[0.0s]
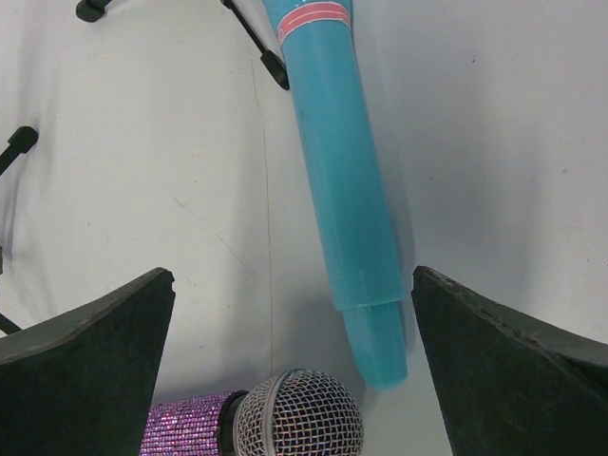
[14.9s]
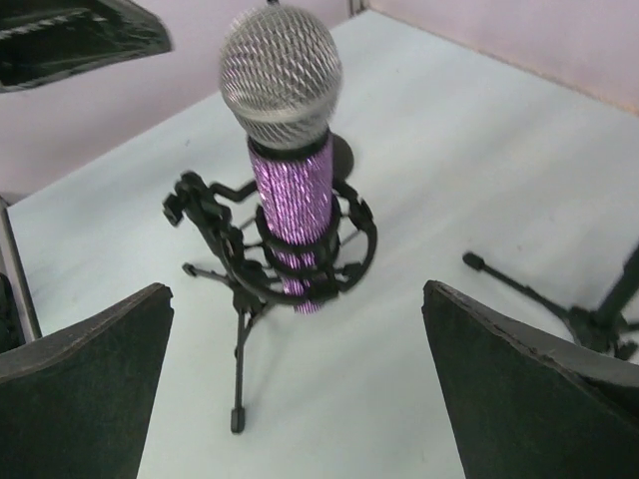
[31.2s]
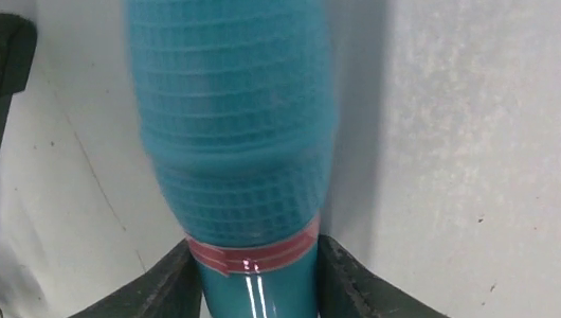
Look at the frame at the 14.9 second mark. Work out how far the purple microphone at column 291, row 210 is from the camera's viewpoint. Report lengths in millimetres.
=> 227
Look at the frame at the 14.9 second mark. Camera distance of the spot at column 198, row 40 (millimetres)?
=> 705
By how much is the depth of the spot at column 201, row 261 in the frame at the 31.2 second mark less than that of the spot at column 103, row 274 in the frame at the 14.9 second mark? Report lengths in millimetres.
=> 390
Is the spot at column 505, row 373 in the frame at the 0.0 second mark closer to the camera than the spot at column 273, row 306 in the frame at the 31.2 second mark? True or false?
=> True.
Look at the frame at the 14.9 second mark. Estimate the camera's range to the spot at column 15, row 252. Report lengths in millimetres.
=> 554
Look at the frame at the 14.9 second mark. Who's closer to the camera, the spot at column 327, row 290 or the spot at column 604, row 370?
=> spot at column 604, row 370
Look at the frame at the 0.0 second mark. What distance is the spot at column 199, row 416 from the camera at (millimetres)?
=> 190
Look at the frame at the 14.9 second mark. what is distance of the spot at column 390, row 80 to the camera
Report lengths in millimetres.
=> 651
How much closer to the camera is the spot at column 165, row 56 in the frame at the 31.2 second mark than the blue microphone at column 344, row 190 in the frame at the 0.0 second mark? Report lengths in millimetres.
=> 91
